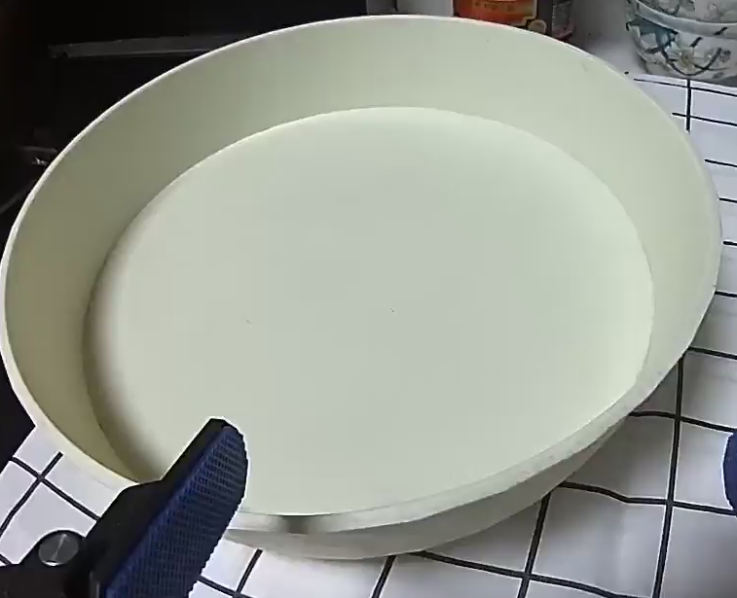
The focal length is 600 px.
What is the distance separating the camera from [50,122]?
1.112ft

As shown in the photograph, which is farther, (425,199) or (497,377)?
(425,199)

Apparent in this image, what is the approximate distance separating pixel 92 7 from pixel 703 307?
642 mm

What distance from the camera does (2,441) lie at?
0.255m

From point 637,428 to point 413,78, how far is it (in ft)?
0.757

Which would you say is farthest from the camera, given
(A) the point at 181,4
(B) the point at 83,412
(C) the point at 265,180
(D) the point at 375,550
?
(A) the point at 181,4

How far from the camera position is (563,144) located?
29.7cm

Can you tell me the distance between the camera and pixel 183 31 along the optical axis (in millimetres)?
527

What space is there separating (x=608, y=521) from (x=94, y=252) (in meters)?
0.260

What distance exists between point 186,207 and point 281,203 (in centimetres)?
5.4

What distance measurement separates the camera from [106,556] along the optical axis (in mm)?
74

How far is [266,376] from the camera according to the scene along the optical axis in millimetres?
231

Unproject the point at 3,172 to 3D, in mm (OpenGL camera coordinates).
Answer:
(-229, 70, -312)

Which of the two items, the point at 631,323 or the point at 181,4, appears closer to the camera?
the point at 631,323

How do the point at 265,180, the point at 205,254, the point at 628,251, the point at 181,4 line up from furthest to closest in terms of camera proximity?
the point at 181,4 > the point at 265,180 > the point at 205,254 > the point at 628,251

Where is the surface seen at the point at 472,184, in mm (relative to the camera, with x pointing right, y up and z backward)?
(52, 58, -294)

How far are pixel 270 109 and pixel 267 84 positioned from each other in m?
0.016

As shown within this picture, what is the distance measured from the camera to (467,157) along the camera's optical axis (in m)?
0.309

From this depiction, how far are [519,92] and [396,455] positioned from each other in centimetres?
20.8

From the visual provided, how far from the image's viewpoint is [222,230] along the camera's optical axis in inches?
11.48

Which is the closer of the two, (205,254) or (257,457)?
(257,457)

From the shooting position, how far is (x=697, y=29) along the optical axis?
0.328m

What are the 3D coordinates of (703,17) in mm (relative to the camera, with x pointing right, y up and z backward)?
(217, 189, -320)
